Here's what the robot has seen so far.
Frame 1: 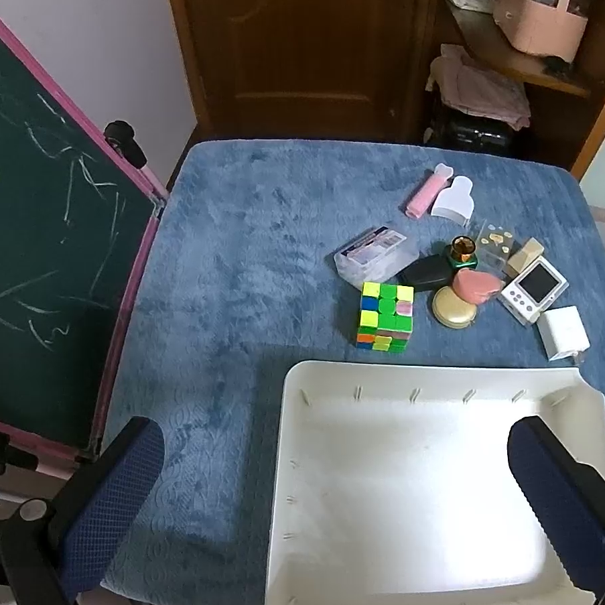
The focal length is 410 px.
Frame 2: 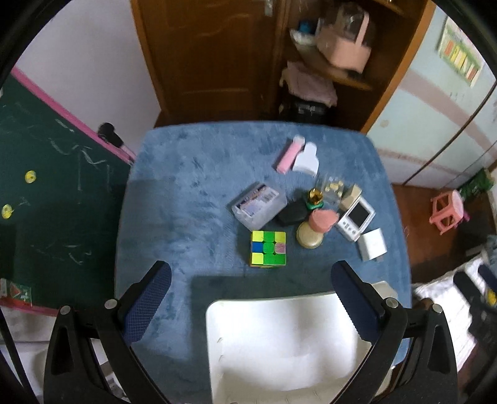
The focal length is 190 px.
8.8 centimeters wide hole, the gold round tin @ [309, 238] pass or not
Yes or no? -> Yes.
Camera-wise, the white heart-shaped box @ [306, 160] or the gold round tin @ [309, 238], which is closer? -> The gold round tin.
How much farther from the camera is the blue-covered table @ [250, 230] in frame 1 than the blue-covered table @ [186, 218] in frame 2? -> 17.1 centimeters.
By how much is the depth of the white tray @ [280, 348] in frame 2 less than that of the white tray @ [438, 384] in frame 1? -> 10.8 centimeters.
